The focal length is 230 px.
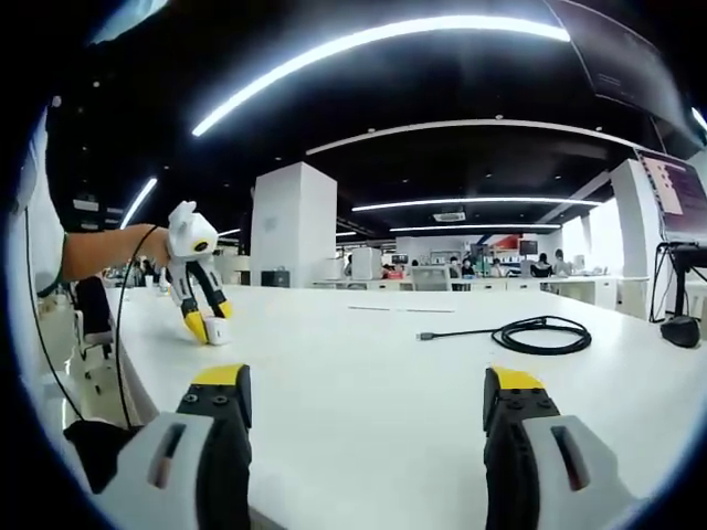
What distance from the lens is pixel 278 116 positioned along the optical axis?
2304 mm

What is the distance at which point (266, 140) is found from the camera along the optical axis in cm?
277.2

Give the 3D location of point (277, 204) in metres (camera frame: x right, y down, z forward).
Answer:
(-1.424, -1.020, 3.430)

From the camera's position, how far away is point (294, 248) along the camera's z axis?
327.9 cm

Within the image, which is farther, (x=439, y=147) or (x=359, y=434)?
(x=439, y=147)

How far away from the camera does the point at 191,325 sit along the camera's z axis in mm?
255

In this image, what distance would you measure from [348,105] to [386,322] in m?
2.722

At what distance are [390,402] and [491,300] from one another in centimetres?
69.3

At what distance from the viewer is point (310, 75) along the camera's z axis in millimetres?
1718

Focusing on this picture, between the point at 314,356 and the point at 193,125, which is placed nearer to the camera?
the point at 314,356

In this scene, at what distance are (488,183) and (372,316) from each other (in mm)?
4688

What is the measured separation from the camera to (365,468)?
0.296ft

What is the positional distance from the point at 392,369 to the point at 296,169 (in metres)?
3.708

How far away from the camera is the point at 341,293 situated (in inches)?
46.69

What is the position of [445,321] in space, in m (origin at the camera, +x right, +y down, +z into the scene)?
(0.163, 0.111, 0.456)

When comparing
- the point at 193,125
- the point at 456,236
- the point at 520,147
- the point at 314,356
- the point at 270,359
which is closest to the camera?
the point at 270,359

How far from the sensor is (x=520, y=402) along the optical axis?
0.213ft

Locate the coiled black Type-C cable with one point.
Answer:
[530, 335]
